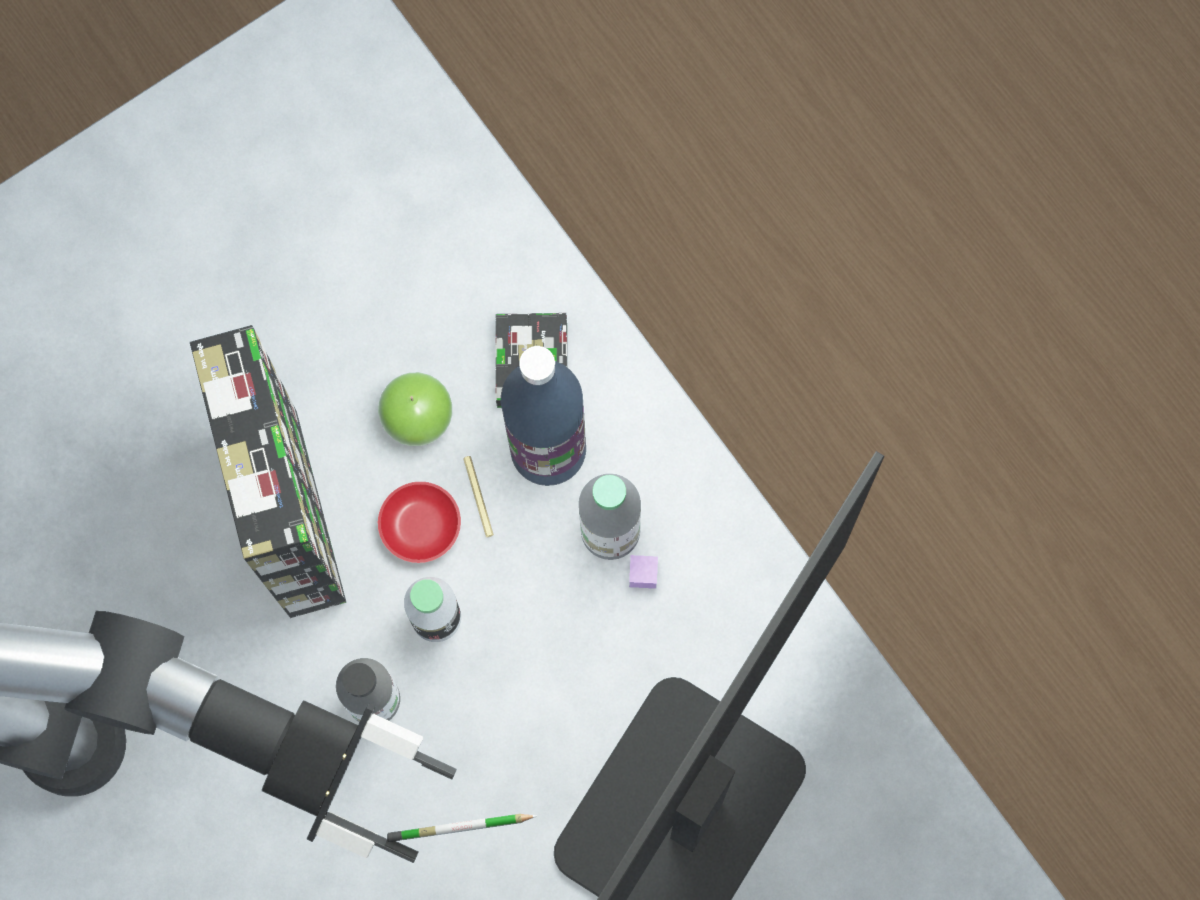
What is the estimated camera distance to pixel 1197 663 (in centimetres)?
306.9

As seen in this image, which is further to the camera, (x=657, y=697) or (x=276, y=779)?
(x=657, y=697)

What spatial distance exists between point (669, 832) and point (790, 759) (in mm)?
135

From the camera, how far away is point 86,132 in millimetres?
2414

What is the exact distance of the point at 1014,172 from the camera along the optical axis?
3.24 meters

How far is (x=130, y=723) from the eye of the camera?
6.158 feet

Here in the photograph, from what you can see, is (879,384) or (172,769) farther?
(879,384)

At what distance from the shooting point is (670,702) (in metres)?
2.25

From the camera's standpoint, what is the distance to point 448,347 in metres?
2.35

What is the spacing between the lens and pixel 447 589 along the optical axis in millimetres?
2200

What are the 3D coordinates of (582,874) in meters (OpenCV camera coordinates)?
(-0.017, 0.402, 2.211)

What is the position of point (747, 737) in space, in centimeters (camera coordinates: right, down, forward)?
(14.2, 27.6, 224.2)

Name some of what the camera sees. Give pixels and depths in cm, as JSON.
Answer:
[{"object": "box", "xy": [267, 472], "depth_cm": 202.3}]

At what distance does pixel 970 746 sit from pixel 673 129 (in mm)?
943

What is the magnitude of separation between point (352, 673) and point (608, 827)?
293 mm

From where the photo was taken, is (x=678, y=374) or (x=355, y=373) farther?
(x=678, y=374)

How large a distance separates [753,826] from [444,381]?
537 millimetres

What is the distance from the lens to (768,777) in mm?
2232
